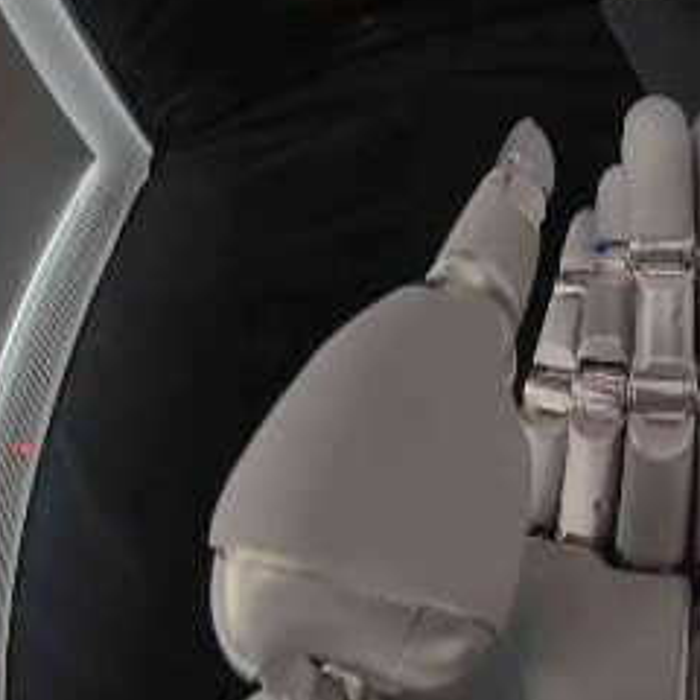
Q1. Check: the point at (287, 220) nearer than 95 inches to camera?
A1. yes

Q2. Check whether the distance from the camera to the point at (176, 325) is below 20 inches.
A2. no

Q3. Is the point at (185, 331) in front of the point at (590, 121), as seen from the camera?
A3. no

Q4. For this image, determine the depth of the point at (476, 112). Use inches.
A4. roughly 34.4 inches

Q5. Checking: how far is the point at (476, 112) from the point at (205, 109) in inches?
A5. roughly 45.2 inches

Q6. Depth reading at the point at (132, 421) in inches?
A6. roughly 38.9 inches

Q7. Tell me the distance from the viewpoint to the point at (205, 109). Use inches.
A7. roughly 59.1 inches

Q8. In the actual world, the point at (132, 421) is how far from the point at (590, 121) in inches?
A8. roughly 49.0 inches

